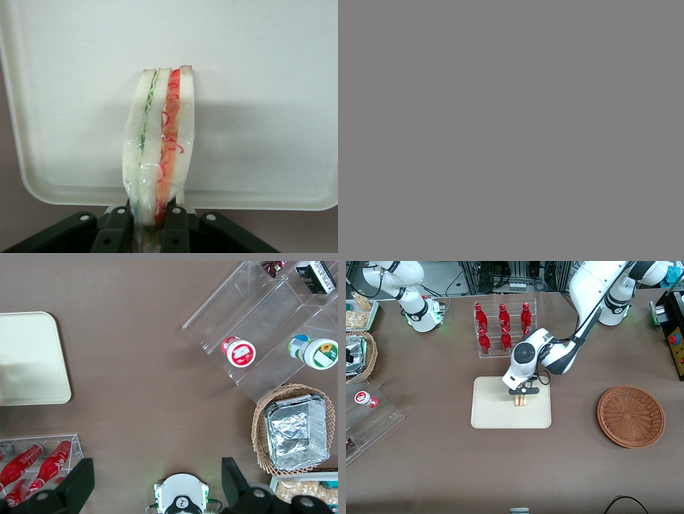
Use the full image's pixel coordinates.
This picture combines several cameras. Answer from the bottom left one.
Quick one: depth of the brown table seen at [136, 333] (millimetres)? Roughly 592 mm.
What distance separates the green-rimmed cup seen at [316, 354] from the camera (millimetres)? Around 380 mm.
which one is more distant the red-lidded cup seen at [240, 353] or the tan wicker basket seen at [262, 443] The tan wicker basket.
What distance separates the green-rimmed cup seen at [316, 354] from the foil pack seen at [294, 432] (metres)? Straight line: 0.297 m.
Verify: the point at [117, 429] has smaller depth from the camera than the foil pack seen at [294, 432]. No.
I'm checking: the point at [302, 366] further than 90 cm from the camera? No.
